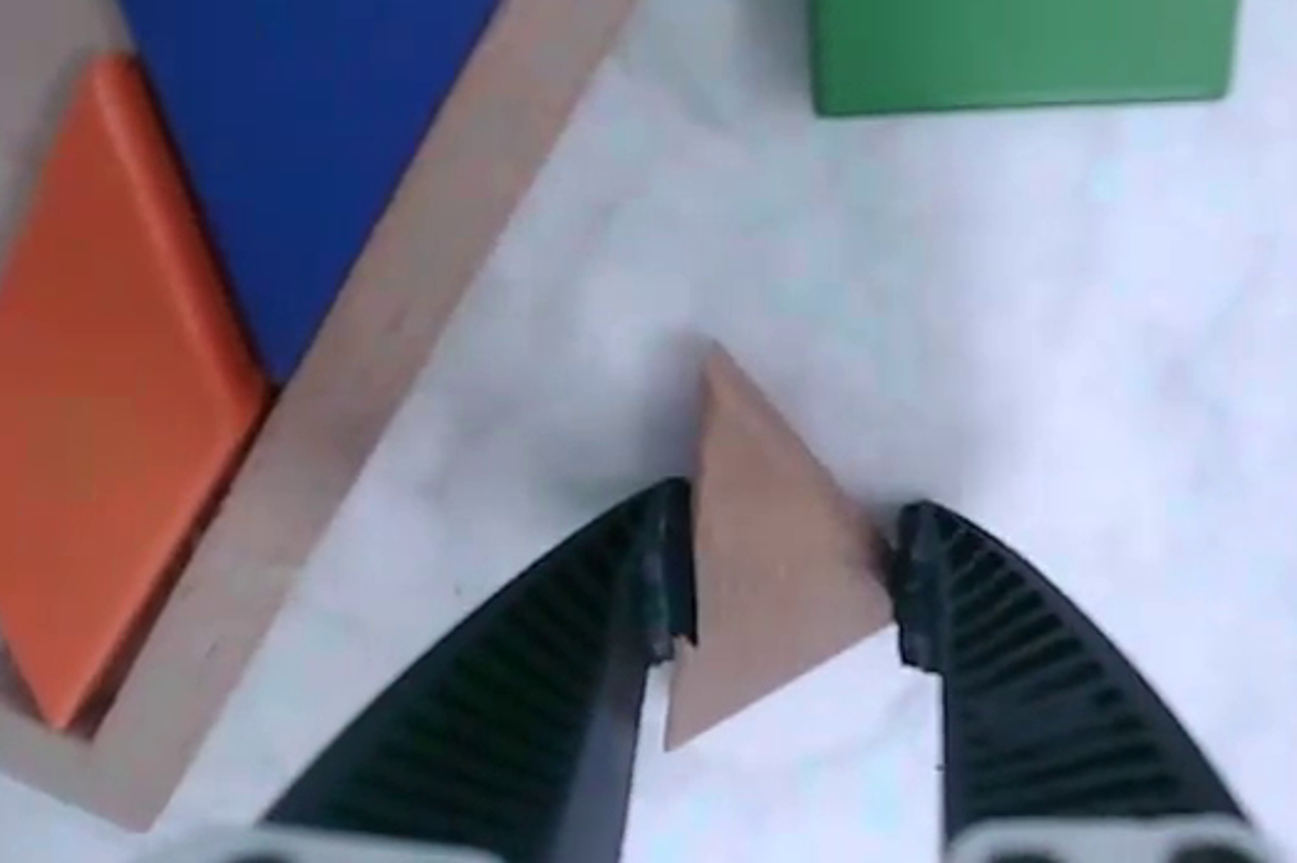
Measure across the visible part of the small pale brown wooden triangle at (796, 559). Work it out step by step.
True size ≈ 1.9 cm
Edge pixels: (694, 549), (882, 568)
Size in pixels = √((882 − 694)² + (568 − 549)²) = 189 px
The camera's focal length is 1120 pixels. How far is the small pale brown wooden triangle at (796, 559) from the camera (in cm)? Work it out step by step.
Distance from the camera = focal length × true size ÷ size in pixels = 1120 × 1.9 ÷ 189 = 11.3 cm
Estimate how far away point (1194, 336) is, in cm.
11.1
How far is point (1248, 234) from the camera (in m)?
0.106
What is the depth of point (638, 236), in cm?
10.7
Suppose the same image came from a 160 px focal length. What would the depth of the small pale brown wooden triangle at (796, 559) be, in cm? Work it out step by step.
Distance from the camera = focal length × true size ÷ size in pixels = 160 × 1.9 ÷ 189 = 1.6 cm
